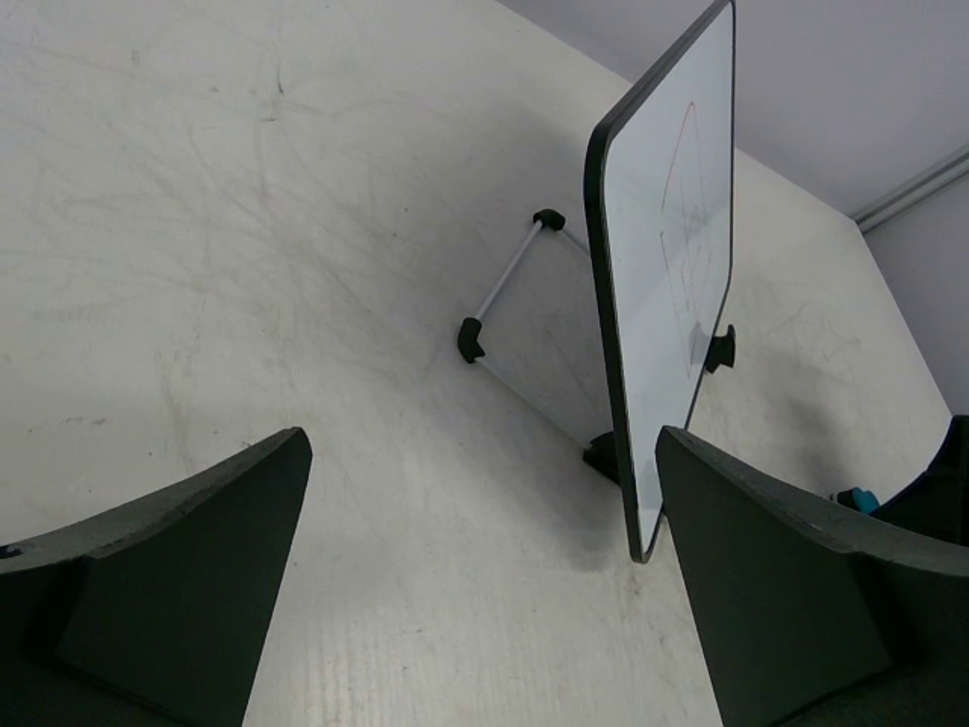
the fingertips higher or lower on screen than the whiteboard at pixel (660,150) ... Lower.
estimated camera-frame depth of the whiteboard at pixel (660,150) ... 241 millimetres.
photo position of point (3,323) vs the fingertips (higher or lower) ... Higher.
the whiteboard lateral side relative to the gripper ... Right.
